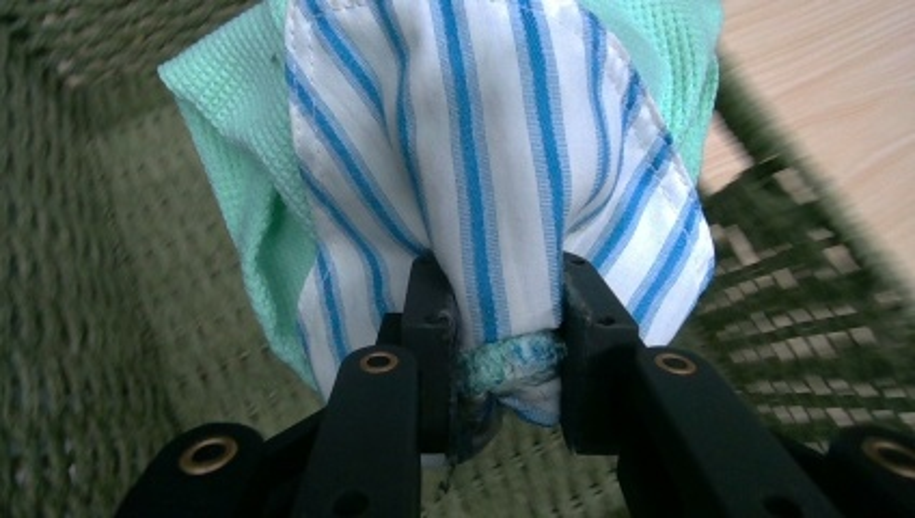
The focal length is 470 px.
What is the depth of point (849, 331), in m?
0.154
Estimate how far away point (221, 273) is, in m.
0.247
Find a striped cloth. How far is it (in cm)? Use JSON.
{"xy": [486, 156], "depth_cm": 8.5}
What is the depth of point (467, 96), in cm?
8.4
